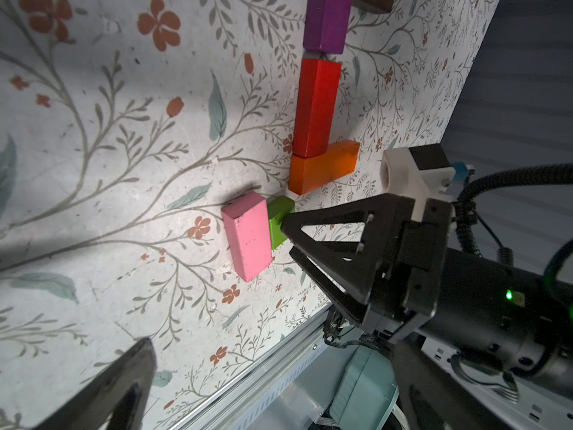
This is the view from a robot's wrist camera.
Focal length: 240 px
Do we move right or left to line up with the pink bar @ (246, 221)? Looks like left.
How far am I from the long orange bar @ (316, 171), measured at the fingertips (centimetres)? Distance is 13.3 centimetres.
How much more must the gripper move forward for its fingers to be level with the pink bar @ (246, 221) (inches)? 2.9 inches forward.
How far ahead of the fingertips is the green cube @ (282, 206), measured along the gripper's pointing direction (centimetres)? I'd say 10.5 centimetres.
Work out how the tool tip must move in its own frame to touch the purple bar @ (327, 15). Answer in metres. The TCP reaches the purple bar @ (327, 15) after a tool-frame translation of 0.030 metres to the right, 0.122 metres up and 0.114 metres forward.
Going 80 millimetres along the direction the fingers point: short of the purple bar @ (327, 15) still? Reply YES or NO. YES
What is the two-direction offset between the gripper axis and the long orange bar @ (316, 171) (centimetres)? Go 3.2 centimetres to the right and 3.0 centimetres up.
